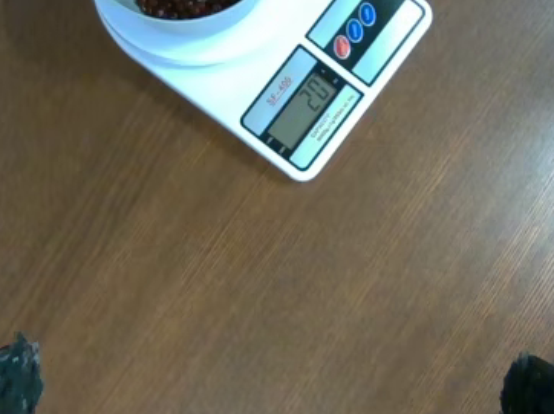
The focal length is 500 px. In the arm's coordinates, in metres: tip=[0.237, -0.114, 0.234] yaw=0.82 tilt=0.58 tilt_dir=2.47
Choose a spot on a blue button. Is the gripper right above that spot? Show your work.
Blue button: at (368, 16)
Spot straight below the gripper: (295, 295)
Error right in the picture ≈ 0.049 m
Error up in the picture ≈ 0.189 m
Picture right, in the arm's axes = (cos(yaw), sin(yaw)) = (cos(0.82), sin(0.82)) = (0.682, 0.731)
Picture up, in the arm's axes = (-sin(yaw), cos(yaw)) = (-0.731, 0.682)
Move = error right × picture right + error up × picture up = 0.049 × (0.682, 0.731) + 0.189 × (-0.731, 0.682) = (-0.105, 0.165) m
Target = tip + move = (0.237, -0.114) + (-0.105, 0.165) = (0.132, 0.051) m
Distance to move = √((-0.105)² + 0.165²) = 0.196 m
Lined up (within 0.02 m)? 0.196 ≥ 0.02, so no
